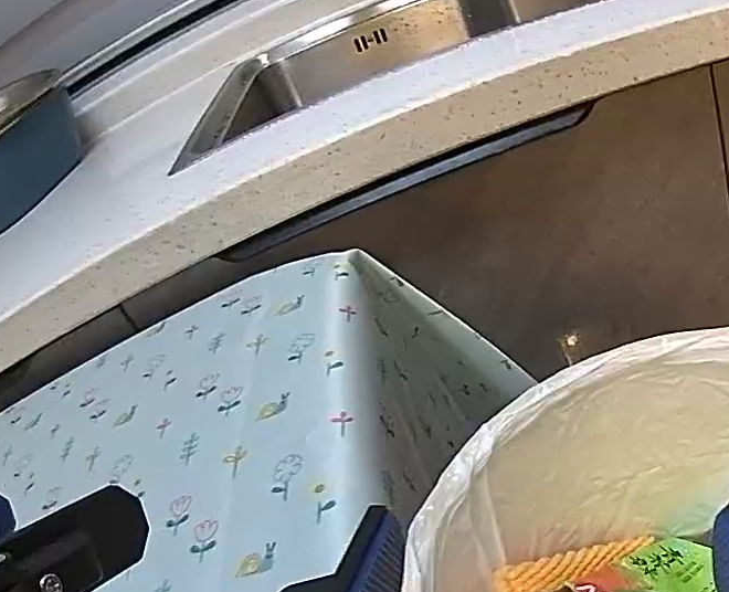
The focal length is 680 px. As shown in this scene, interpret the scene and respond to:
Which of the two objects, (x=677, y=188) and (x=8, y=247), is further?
(x=8, y=247)

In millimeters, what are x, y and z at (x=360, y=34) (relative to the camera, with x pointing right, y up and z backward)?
(-21, 359, -906)

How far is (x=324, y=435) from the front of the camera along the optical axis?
1.074 ft

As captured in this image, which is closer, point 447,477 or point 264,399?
point 447,477

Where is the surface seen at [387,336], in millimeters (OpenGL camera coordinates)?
(14, -25, -430)

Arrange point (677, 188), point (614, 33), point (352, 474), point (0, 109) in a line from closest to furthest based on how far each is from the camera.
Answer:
point (352, 474) → point (614, 33) → point (677, 188) → point (0, 109)

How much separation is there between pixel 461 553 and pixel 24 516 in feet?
1.009

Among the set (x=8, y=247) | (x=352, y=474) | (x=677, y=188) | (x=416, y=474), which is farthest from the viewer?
(x=8, y=247)

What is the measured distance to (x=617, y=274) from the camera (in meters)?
0.556

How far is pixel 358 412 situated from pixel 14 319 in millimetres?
359

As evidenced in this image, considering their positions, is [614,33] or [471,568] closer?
[471,568]

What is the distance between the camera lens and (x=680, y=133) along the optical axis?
487 millimetres

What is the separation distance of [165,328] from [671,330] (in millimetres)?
446

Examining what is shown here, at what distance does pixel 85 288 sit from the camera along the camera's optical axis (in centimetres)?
52.0

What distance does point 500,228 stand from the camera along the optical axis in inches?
20.79

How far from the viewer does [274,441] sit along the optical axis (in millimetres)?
342

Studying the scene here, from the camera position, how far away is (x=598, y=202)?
1.701 feet

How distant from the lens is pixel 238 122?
758 millimetres

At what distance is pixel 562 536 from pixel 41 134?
0.822m

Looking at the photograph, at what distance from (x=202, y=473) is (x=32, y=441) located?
224 millimetres

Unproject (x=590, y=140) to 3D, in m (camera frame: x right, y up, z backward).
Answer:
(0.166, 0.120, -0.490)

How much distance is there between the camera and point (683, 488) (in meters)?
0.337

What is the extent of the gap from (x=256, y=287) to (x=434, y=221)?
14.3cm
